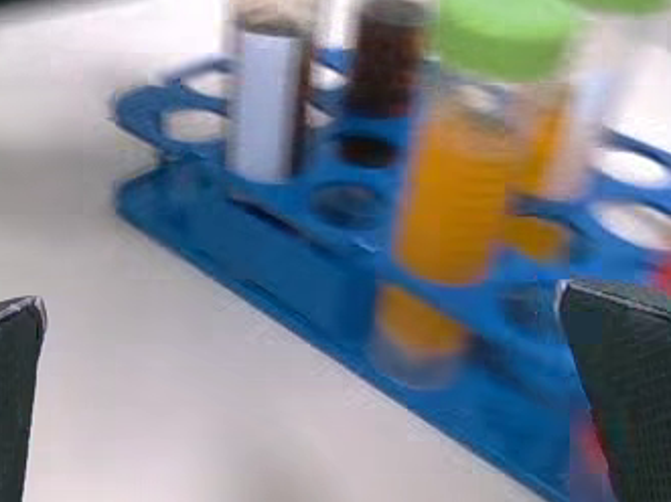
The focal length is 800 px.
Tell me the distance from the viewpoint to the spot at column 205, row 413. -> The camera is 9.0 inches from the spot at column 205, row 413.
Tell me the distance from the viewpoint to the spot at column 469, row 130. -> The camera is 7.7 inches from the spot at column 469, row 130.
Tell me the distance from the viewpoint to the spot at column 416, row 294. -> The camera is 8.6 inches from the spot at column 416, row 294.
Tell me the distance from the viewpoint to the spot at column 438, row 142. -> The camera is 8.0 inches from the spot at column 438, row 142.
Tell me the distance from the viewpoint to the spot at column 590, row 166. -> The camera is 10.4 inches from the spot at column 590, row 166.
